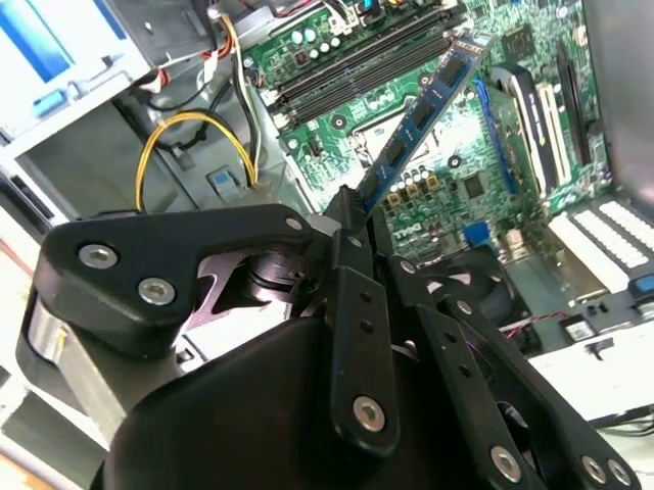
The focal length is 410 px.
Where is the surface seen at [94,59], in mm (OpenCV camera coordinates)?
(-100, -79, 173)

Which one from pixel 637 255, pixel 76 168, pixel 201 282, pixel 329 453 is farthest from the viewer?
pixel 637 255

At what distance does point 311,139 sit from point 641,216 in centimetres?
27.4

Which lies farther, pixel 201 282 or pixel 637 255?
pixel 637 255

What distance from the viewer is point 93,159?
0.27 m

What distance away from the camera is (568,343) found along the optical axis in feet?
0.82

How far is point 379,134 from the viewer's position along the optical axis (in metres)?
0.33

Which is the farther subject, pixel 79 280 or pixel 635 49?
pixel 635 49

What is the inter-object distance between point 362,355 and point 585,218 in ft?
1.17

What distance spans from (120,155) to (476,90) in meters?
0.28

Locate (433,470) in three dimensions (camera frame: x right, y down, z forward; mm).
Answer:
(18, 39, 68)

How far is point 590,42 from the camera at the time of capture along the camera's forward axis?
0.988ft

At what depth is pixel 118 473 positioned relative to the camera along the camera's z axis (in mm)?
50

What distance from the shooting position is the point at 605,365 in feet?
0.84

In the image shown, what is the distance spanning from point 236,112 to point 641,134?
0.31 meters

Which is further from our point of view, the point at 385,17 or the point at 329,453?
the point at 385,17

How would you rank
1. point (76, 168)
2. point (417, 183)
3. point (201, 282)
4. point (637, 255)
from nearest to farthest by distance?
1. point (201, 282)
2. point (76, 168)
3. point (637, 255)
4. point (417, 183)

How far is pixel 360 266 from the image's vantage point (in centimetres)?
11.1

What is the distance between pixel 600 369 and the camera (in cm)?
25.8

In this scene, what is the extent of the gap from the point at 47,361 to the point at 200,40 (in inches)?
8.67

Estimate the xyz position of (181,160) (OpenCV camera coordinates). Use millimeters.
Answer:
(-131, -74, 365)

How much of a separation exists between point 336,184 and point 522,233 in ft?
0.56

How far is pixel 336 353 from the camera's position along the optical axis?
73 millimetres
